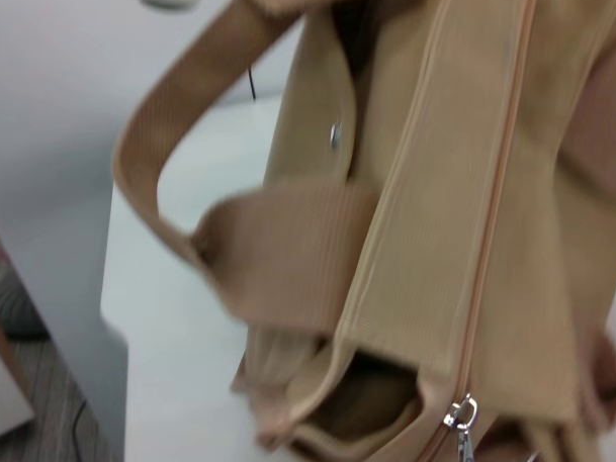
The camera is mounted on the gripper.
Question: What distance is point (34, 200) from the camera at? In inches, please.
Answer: It's 33.9 in away.

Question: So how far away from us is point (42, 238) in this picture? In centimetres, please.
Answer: It's roughly 89.4 cm from the lens.

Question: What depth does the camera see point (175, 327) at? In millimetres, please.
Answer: Its depth is about 513 mm.

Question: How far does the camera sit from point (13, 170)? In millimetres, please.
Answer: Roughly 831 mm from the viewpoint.

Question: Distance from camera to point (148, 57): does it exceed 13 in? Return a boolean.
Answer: true

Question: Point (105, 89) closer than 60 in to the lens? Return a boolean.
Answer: true

